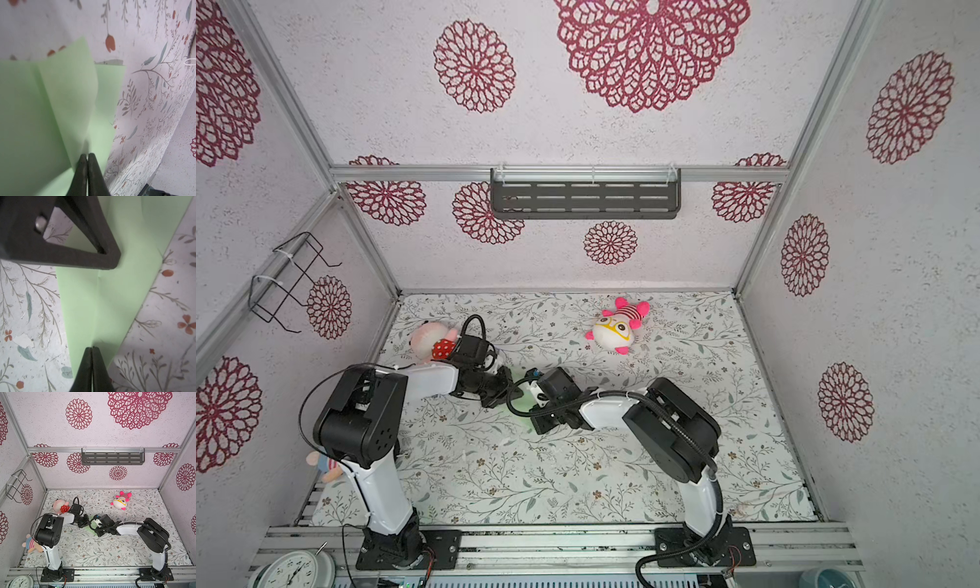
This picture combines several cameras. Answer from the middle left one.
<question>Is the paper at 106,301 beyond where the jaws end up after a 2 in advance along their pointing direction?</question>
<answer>nope</answer>
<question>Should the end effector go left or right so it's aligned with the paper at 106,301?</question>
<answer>right</answer>
